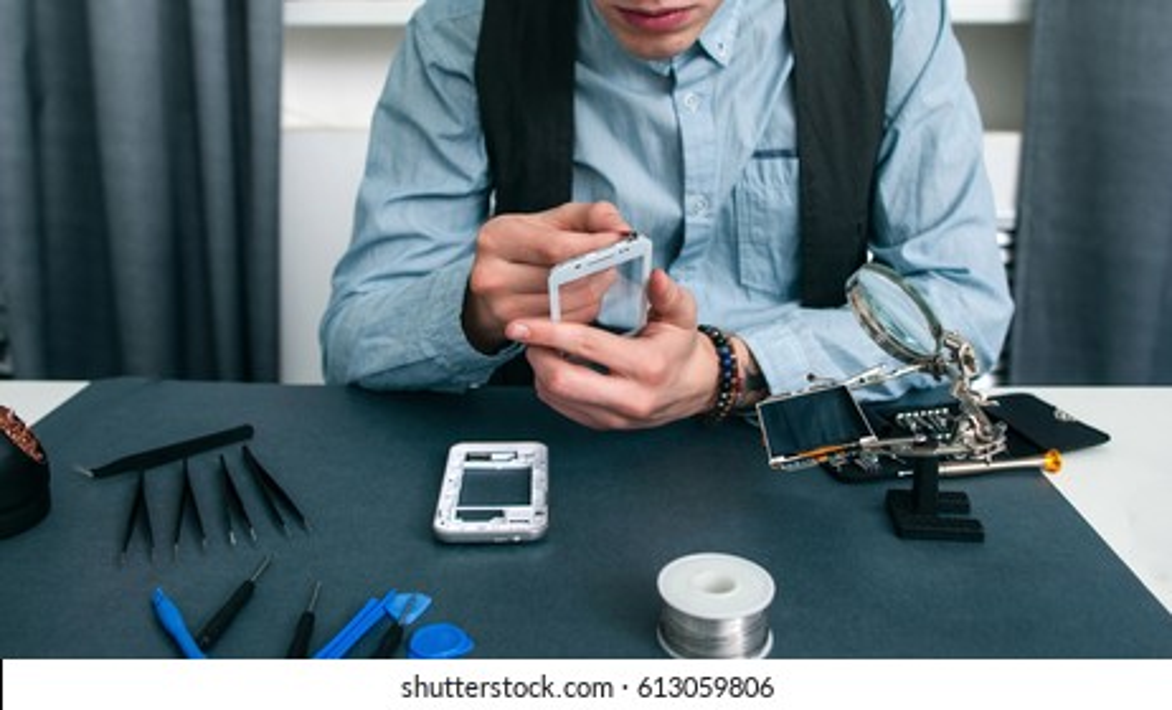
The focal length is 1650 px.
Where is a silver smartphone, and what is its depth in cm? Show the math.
Location: (493, 493)
Opposite edges: (432, 523), (549, 467)
Apparent size = sqrt((549 - 432)^2 + (523 - 467)^2) = 130 px
Physical size ≈ 7.8 cm
Depth = focal length * physical size / apparent size = 1650 * 7.8 / 130 = 99.0 cm
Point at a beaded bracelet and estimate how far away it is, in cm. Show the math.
Location: (724, 376)
Opposite edges: (716, 328), (724, 419)
Apparent size = sqrt((724 - 716)^2 + (419 - 328)^2) = 91 px
Physical size ≈ 6.1 cm
Depth = focal length * physical size / apparent size = 1650 * 6.1 / 91 = 110.6 cm
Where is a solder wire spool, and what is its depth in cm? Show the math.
Location: (716, 609)
Opposite edges: (660, 594), (767, 622)
Apparent size = sqrt((767 - 660)^2 + (622 - 594)^2) = 111 px
Physical size ≈ 5.6 cm
Depth = focal length * physical size / apparent size = 1650 * 5.6 / 111 = 83.2 cm
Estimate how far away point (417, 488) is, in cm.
101.2
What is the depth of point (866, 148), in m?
1.26
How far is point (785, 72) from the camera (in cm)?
126.4
